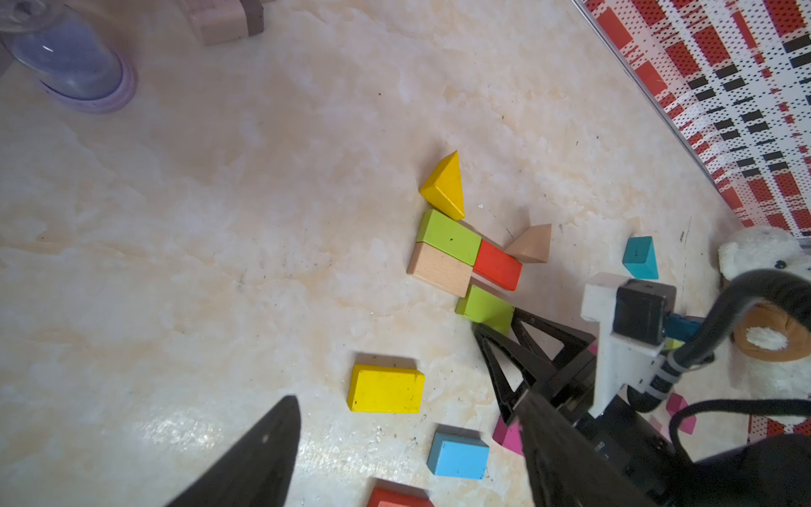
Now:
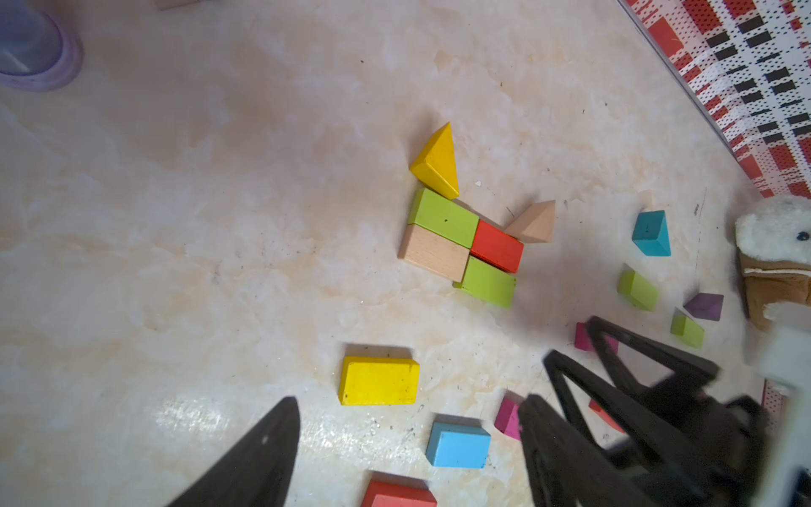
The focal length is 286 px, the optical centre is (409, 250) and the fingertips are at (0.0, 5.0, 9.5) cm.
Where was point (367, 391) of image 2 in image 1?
[374, 399]
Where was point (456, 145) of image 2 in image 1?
[462, 171]
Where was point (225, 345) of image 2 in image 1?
[245, 349]
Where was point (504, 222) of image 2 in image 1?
[504, 243]
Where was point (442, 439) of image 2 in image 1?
[443, 449]
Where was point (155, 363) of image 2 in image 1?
[181, 364]
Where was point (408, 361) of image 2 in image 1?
[413, 372]
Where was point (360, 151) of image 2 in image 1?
[375, 174]
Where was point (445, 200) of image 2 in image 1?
[451, 221]
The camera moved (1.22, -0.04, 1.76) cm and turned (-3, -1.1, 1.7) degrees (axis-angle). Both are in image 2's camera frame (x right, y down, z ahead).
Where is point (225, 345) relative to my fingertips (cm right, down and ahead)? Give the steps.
Match in image 1: (245, 349)
Lens distortion: small
Without the rotation = (245, 349) rotated by (3, 1.1, -1.7) degrees = (258, 336)
Shift in x = 258 - 225 = 33 px
Pixels from centre = 258 - 409 = -151 px
Depth = (focal length · move right - pixels from centre · move ahead) / shift = (286 · 1.22 - (-151) · 1.76) / 33 = (348.92 - (-265.76)) / 33 = 614.68 / 33 = 18.6 cm
Right of the camera ≈ -12.1 cm
Down from the camera ≈ 5.8 cm
From the fingertips = (right, down, depth) - fingertips = (-12.1, 5.8, 18.6) - (0.0, 5.0, 9.5) = (-12.1, 0.8, 9.1) cm
Would the fingertips close on that exact spot? no
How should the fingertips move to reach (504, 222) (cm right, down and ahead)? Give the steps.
Match in image 1: (504, 243)
Lens distortion: small
Without the rotation = (504, 243) rotated by (3, 1.1, -1.7) degrees = (510, 225)
Shift in x = 510 - 504 = 6 px, too small to triangulate
Depth by eye ≈ 29.2 cm
Right of the camera ≈ 9.7 cm
Down from the camera ≈ -2.6 cm
From the fingertips = (right, down, depth) - fingertips = (9.7, -2.6, 29.2) - (0.0, 5.0, 9.5) = (9.7, -7.6, 19.7) cm
Would the fingertips close on that exact spot? no
